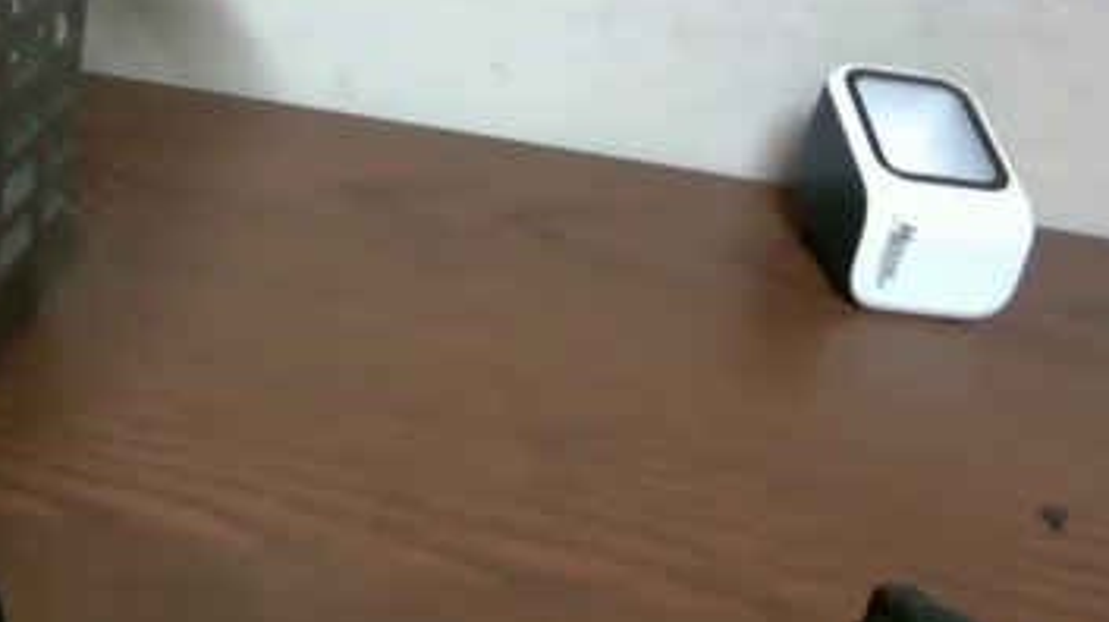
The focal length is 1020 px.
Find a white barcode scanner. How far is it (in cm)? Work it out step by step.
Pixel: (912, 202)
Endpoints: (796, 175), (1029, 211)
Apparent size = √((1029 - 796)² + (211 - 175)²) = 236 px
Physical size ≈ 11.7 cm
Depth = focal length × physical size / apparent size = 1020 × 11.7 / 236 = 50.6 cm
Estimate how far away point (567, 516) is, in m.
0.35
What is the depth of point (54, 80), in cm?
38.8
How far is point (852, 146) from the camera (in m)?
0.50
